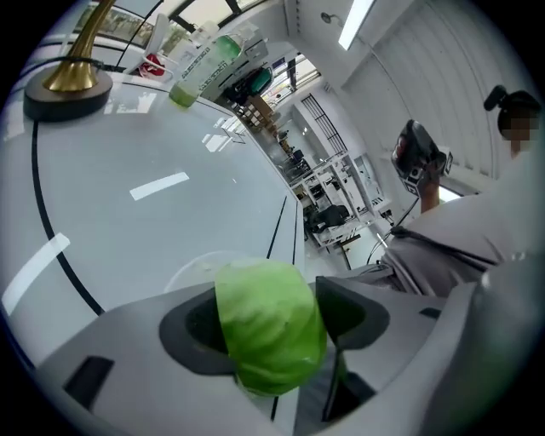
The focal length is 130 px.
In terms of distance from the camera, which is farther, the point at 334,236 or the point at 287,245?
the point at 334,236

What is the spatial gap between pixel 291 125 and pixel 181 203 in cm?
572.8

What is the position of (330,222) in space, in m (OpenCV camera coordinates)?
(1.113, 0.097, 2.434)

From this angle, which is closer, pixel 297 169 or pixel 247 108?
pixel 247 108

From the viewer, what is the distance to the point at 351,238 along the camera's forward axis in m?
4.621

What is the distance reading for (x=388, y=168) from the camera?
105.20 inches

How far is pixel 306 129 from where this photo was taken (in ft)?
14.546

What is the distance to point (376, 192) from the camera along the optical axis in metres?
3.092

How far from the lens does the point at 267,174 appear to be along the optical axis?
45.9cm

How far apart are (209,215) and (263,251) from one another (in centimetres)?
11.1

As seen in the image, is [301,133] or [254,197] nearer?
[254,197]

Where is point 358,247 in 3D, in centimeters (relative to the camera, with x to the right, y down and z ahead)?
(332.0, 118.3, 454.7)

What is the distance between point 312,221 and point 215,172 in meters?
2.528

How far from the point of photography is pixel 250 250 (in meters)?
0.197

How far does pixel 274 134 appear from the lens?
4.670 meters

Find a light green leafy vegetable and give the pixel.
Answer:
(271, 328)

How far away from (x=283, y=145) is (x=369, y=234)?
494.2cm

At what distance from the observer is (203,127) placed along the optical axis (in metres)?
0.251
